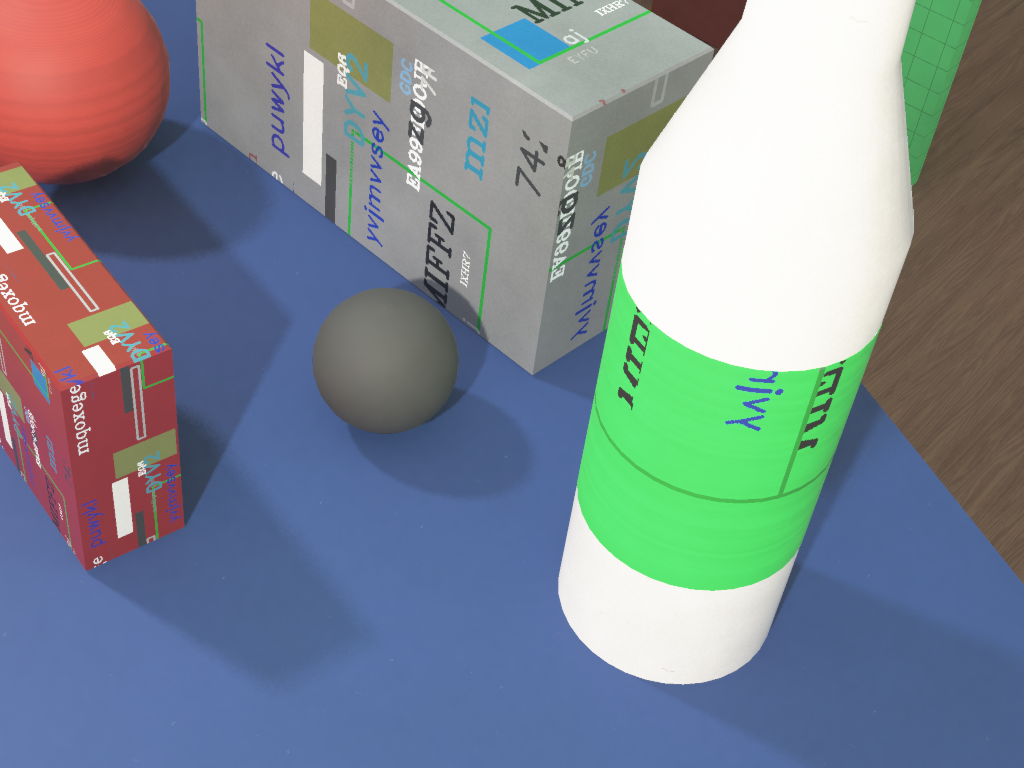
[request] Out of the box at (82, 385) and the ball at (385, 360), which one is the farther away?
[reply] The ball
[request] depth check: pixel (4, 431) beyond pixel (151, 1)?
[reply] Nope
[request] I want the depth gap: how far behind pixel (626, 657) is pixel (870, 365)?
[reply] 69.2 in
